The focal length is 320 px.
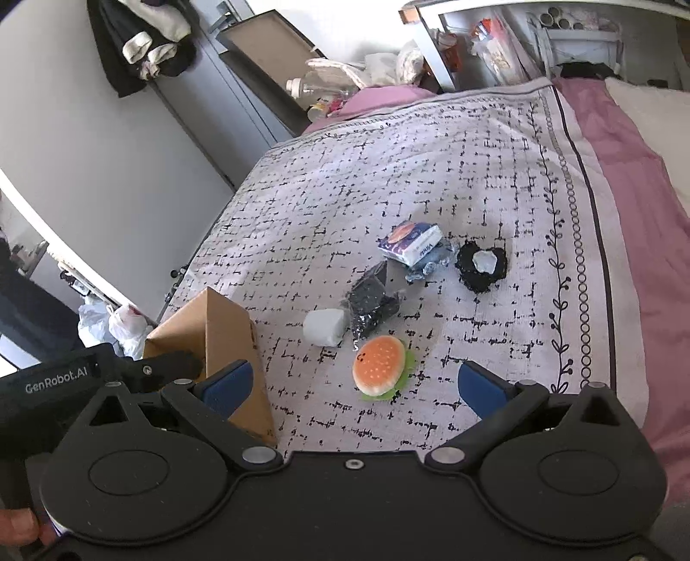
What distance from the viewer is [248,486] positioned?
0.047 meters

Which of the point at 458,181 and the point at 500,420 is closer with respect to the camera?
the point at 500,420

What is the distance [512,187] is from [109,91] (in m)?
1.760

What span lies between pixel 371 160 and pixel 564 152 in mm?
345

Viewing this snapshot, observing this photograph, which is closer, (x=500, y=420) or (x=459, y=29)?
(x=500, y=420)

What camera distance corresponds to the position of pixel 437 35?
697mm

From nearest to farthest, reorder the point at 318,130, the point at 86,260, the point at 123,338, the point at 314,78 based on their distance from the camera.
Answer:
the point at 318,130 → the point at 314,78 → the point at 86,260 → the point at 123,338

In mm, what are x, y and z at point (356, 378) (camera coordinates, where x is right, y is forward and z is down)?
(2, 284, 85)

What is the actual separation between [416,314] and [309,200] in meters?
0.354

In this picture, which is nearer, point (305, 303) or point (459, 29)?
point (305, 303)

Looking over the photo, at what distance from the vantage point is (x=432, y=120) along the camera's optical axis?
55.0 centimetres

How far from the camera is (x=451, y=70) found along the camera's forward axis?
0.724 m

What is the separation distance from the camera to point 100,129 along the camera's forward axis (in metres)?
1.039

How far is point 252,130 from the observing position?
143.0 cm

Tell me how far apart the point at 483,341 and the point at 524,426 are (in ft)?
0.759

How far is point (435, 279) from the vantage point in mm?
343

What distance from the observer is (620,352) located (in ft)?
0.693

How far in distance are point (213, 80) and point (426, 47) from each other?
1.116 metres

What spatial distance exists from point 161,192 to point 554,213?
1.702 meters

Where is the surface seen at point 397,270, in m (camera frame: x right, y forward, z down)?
(0.047, 0.349, -0.015)

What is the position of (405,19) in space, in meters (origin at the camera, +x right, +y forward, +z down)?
(0.109, 0.512, -0.572)

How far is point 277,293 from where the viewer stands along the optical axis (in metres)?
0.466

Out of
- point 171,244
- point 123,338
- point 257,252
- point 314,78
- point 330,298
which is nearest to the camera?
point 330,298
